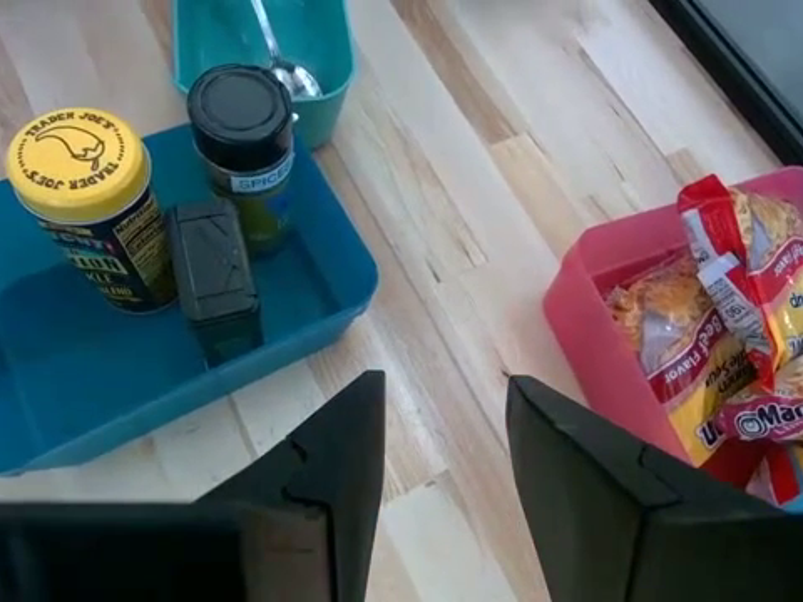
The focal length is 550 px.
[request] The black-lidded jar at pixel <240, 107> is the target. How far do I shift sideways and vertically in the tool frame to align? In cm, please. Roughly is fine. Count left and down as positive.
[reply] [8, -5]
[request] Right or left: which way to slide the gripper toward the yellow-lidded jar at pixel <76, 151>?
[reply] left
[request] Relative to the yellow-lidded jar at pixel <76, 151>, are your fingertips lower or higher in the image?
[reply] lower
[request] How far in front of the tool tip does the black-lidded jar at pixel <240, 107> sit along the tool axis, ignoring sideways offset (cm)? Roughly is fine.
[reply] 15
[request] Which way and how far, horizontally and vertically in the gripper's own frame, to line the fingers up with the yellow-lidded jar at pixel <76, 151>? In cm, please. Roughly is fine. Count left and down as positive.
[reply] [13, -4]
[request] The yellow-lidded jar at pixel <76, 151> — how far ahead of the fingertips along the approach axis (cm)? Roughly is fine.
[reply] 12
